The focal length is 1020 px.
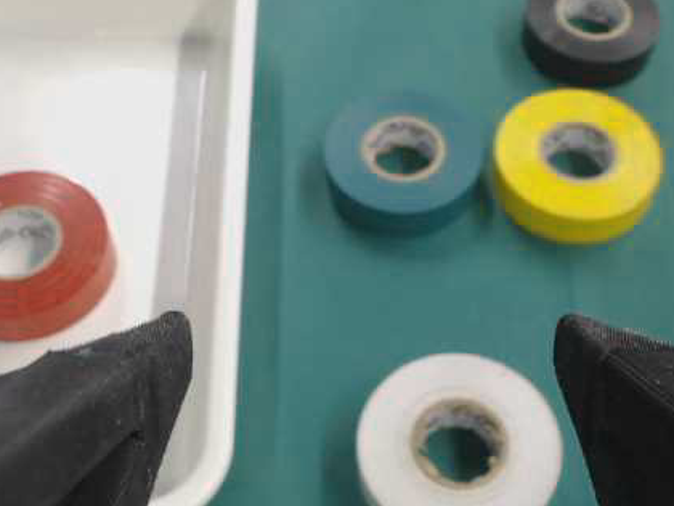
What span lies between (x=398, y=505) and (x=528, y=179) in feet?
0.535

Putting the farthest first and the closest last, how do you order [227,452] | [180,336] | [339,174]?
1. [339,174]
2. [227,452]
3. [180,336]

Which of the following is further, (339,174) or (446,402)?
(339,174)

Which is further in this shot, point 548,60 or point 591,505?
point 548,60

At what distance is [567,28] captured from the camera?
1.680 ft

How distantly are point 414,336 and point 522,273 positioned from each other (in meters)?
0.058

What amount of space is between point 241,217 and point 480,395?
121mm

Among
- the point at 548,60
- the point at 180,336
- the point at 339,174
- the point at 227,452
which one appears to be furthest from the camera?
the point at 548,60

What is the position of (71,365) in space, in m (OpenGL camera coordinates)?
(-0.034, -0.014, -0.131)

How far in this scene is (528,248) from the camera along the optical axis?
0.460 meters

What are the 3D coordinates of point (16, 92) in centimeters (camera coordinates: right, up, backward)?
(-15.8, 7.9, -51.7)

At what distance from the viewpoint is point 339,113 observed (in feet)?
1.658

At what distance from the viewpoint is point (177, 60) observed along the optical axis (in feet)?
1.734

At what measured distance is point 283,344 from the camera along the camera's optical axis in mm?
434

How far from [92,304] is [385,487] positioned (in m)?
0.153

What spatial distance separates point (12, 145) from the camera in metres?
0.497

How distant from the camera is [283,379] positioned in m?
0.424

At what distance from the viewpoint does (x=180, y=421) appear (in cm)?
41.4

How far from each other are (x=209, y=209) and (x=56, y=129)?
100 mm

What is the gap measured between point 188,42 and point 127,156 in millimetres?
77

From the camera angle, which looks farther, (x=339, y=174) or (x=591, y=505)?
(x=339, y=174)

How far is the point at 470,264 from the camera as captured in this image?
455mm

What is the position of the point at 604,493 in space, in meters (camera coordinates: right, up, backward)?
(0.038, -0.034, -0.143)
